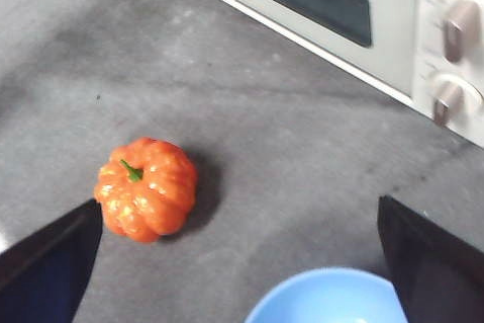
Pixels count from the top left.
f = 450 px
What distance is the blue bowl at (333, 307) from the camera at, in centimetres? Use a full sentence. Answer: Judging by eye, the blue bowl at (333, 307) is 30.4 cm from the camera.
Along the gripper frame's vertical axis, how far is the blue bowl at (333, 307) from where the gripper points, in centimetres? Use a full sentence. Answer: From the hand camera's perspective, the blue bowl at (333, 307) is offset from the gripper centerline by 16.4 cm down.
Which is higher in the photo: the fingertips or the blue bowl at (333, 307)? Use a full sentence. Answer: In the photo, the fingertips appear higher than the blue bowl at (333, 307).
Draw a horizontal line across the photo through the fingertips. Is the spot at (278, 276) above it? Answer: No.
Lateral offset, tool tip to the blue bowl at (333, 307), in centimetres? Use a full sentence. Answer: I need to move sideways to line up with the blue bowl at (333, 307), and the move is 6.2 cm to the right.
